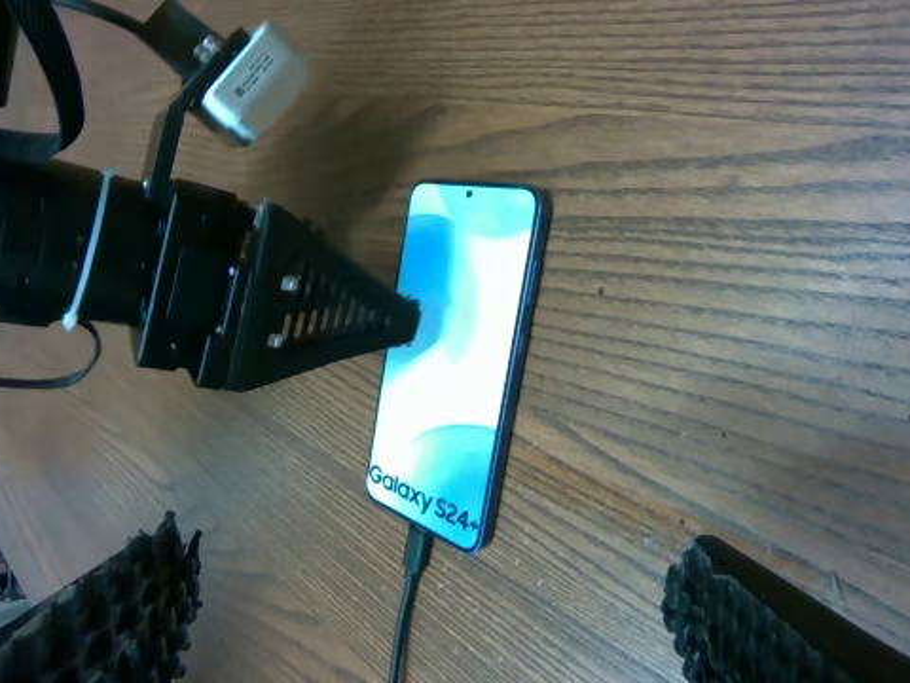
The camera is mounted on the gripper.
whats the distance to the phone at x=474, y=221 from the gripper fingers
0.191 metres
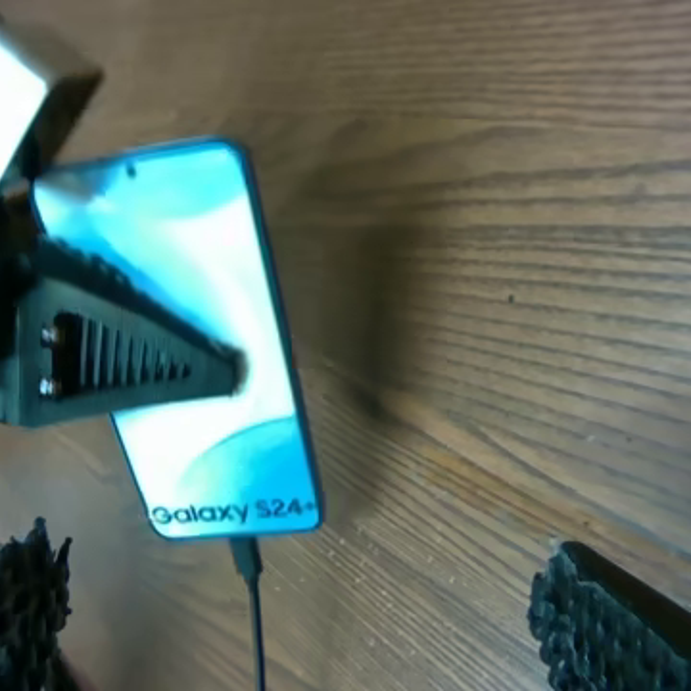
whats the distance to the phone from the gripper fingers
0.141 metres
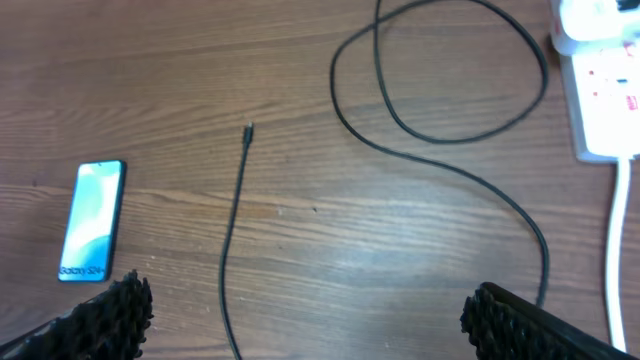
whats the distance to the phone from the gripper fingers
0.431 metres
